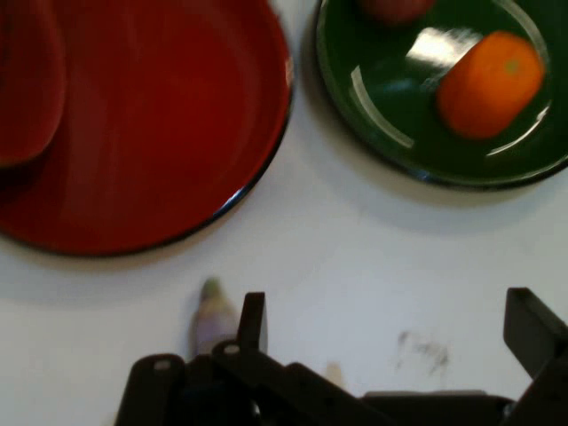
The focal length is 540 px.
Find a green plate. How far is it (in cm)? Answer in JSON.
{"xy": [372, 98], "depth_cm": 40.8}
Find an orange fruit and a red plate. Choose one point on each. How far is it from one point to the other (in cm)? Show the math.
Orange fruit: pixel (487, 83), depth ≈ 37.2 cm
Red plate: pixel (159, 132), depth ≈ 38.7 cm
Difference in the image plane ≈ 23.2 cm
Depth difference = 38.7 − 37.2 = 1.5 cm
Total distance = √(difference in the image plane² + depth difference²) = √(23.2² + 1.5²) = 23.2 cm
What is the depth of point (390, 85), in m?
0.413
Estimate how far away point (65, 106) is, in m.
0.389
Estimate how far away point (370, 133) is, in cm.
37.9
